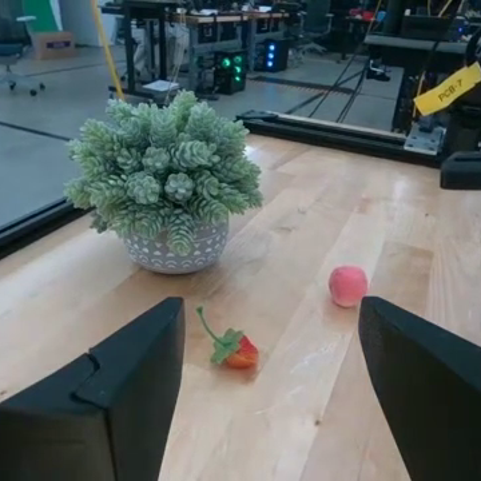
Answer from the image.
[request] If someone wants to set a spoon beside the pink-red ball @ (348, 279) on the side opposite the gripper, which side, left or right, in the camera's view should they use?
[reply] Right
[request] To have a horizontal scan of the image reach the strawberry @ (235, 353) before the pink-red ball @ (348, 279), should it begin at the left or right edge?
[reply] Left
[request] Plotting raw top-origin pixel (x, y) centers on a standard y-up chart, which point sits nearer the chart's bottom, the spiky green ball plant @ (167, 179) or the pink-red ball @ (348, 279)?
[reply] The spiky green ball plant
